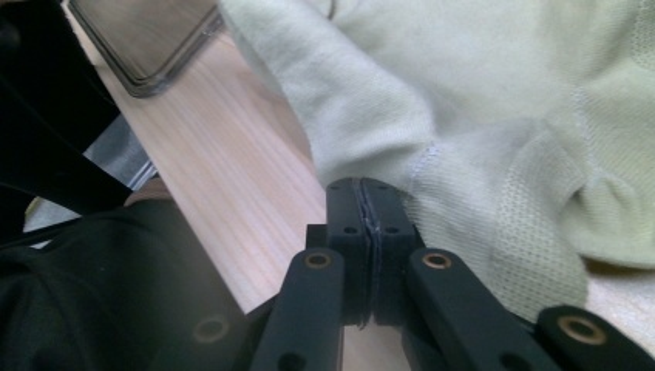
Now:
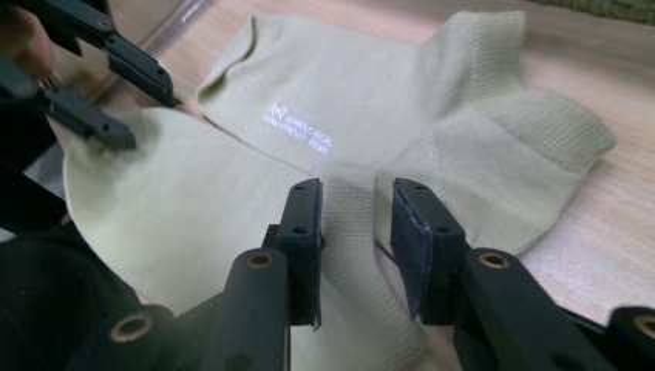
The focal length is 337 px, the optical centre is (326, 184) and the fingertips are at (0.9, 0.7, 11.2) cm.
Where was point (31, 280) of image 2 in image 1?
[108, 257]
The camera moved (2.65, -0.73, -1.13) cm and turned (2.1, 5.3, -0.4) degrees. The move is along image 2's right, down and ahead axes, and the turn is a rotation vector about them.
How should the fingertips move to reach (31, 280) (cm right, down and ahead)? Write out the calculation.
In image 1: (108, 257)
Lens distortion: small
Without the rotation = (108, 257) rotated by (-2.1, -5.3, 0.4) degrees = (58, 274)
Parallax in x = 58 - 31 = 27 px
Pixels from centre = 58 - 326 = -268 px
Depth = (focal length * move right - pixels from centre * move ahead) / parallax = (337 * 2.65 - (-268) * (-1.13)) / 27 = (893.05 - 302.84) / 27 = 590.21 / 27 = 21.9 cm
Right of the camera: about -19.4 cm
Down from the camera: about 6.3 cm
Offset = (right, down, depth) - fingertips = (-19.4, 6.3, 21.9) - (0.9, 0.7, 11.2) = (-20.3, 5.6, 10.7) cm
Between the fingers? no
